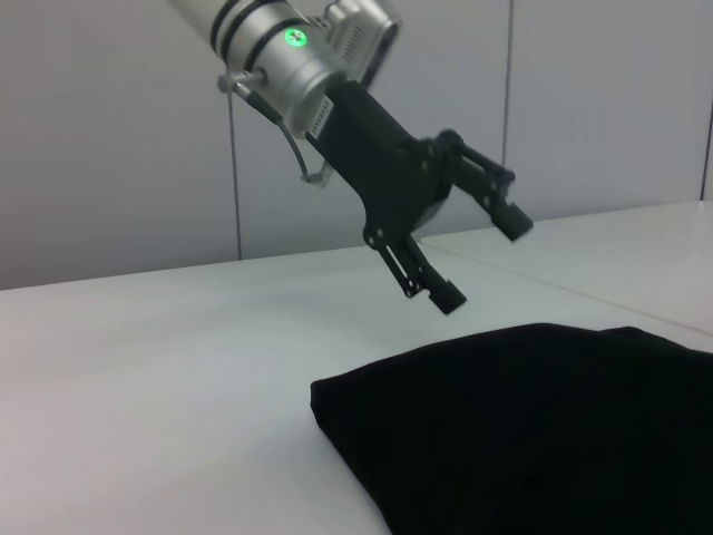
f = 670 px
Say the depth of the point at (349, 147). Give it in meters.
0.439 m

am i right that the point at (618, 146) is further from camera than the point at (149, 397)
yes

What's the spatial distance between the point at (101, 391) and the point at (618, 146) (meters)?
0.892 m

dist the point at (104, 36) to the point at (450, 84) (meters)?
0.451 m

distance camera the point at (101, 391)
Give it in meters.
0.448 m

So is the point at (104, 36) further from the camera than 0.6 m, would you say?
yes

If you measured straight from the point at (149, 397) to the point at (626, 268) with a ruler, what would you get (meters)?
0.534 m

Need depth of the point at (626, 268) from the camera. Give it in meters.
0.748 m

